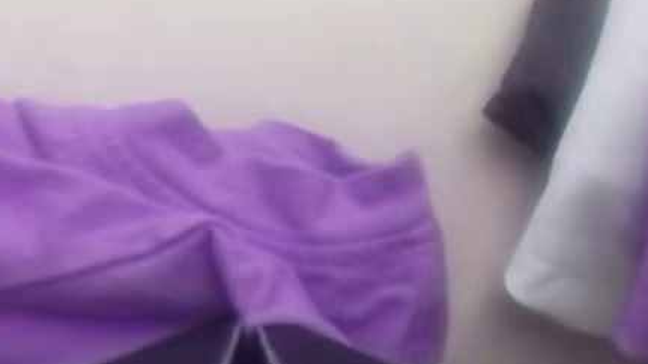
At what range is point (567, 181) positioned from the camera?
0.126 m

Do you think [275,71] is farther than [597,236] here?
Yes

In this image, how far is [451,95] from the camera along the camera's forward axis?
0.152 meters

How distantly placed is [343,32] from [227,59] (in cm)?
3.5

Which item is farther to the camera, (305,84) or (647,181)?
(305,84)

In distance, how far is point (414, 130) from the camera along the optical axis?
151 mm

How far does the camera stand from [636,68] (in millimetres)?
113

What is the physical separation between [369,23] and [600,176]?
0.260ft

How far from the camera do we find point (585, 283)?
12.8 centimetres

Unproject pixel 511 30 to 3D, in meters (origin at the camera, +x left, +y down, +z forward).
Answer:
(-0.060, -0.047, 0.151)

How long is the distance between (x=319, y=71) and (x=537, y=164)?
0.073m

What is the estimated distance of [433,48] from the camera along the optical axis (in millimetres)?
151

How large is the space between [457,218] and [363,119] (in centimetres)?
4.1

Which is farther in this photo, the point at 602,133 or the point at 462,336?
the point at 462,336

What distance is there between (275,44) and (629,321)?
122 mm

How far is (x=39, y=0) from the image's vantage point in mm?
146

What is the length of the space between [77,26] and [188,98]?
0.046 metres

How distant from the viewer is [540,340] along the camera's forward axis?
0.512 ft

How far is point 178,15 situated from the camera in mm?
148

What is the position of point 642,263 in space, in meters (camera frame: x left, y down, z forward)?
(-0.076, 0.019, 0.105)

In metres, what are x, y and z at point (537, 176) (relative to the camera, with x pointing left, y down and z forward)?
(-0.067, -0.002, 0.153)
